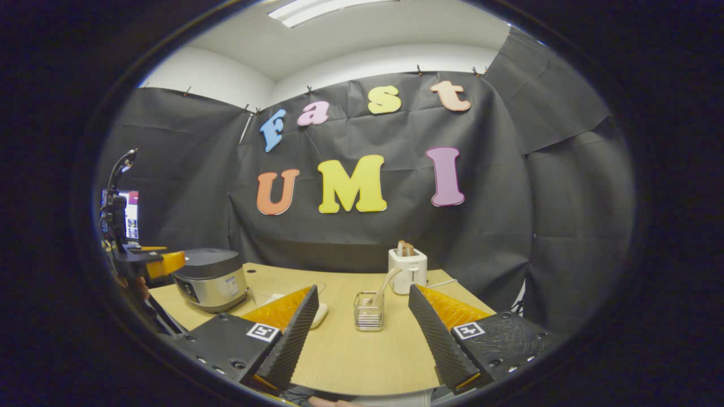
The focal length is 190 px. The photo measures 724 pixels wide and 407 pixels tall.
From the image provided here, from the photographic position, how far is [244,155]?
3.602ft

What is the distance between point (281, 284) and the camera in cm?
72.9

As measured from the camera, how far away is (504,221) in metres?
0.650

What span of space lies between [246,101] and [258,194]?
106.1 centimetres

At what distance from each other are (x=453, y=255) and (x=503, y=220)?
30.4cm

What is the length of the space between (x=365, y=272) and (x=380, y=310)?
19.91 inches

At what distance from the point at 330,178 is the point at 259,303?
2.428 ft

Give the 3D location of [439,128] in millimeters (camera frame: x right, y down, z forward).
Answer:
(388, -505, 739)

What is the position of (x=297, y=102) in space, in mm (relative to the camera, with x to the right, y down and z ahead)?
(-444, -983, 1054)

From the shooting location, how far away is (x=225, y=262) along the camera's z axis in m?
0.399

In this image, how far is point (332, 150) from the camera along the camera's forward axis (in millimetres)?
929

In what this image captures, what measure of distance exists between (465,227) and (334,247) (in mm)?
634

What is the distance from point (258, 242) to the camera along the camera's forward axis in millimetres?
1042

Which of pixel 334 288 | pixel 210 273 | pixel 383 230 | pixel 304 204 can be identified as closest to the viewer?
pixel 210 273

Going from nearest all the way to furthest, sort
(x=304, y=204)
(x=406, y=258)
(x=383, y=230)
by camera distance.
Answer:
(x=406, y=258), (x=383, y=230), (x=304, y=204)

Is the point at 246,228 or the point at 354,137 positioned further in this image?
the point at 246,228

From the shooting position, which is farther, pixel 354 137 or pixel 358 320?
pixel 354 137

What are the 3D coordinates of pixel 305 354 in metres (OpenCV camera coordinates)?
(-0.114, 0.323, 0.283)

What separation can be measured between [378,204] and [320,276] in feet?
1.571

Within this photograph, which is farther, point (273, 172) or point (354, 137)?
point (273, 172)

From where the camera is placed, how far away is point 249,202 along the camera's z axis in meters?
1.051

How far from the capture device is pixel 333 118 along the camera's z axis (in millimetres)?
940

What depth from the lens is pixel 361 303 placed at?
0.409 metres
